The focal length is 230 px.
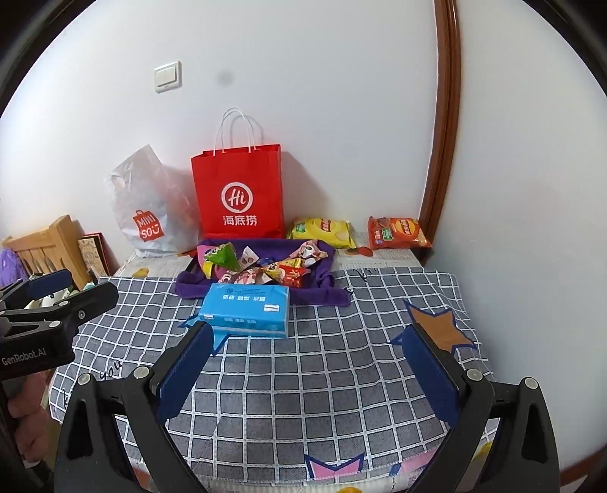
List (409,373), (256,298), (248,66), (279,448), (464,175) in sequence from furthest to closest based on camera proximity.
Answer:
(464,175) → (248,66) → (256,298) → (409,373) → (279,448)

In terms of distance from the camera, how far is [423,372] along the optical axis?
0.276 ft

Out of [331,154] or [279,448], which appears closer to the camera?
[279,448]

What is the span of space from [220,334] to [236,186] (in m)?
0.353

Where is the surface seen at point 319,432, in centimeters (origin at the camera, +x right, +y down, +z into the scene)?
(1.6, 24.3, 25.9)

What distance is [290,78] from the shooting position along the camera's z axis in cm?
47.5

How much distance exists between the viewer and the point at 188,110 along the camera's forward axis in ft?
1.629

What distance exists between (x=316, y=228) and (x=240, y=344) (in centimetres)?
39.4

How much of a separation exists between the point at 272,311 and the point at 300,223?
345mm

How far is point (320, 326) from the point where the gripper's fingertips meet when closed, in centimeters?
30.9

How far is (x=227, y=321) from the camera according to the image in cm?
37.4

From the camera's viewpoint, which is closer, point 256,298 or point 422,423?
point 422,423

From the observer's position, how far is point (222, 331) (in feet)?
1.289

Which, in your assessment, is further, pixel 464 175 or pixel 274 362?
pixel 464 175

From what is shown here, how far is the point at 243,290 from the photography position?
0.415 metres

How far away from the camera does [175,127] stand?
519 millimetres

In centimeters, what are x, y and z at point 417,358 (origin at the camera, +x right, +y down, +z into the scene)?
(5.0, 4.6, 9.2)

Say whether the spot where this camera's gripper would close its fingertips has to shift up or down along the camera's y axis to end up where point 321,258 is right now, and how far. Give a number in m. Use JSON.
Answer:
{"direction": "up", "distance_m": 0.034}

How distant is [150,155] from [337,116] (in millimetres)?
507

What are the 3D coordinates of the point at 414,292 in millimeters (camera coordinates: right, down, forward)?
(246, 81, 497)

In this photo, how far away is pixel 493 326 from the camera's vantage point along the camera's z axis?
404 millimetres

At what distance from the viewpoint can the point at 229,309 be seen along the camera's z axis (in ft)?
1.242

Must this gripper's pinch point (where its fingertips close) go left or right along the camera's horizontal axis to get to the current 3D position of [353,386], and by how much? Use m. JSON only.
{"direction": "right", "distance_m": 0.068}

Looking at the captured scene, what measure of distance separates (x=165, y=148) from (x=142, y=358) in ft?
1.893

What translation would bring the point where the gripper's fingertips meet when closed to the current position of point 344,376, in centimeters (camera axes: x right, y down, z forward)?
(5.6, 15.0, 20.1)

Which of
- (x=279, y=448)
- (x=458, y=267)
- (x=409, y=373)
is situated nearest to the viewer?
(x=279, y=448)

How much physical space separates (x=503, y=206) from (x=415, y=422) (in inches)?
18.41
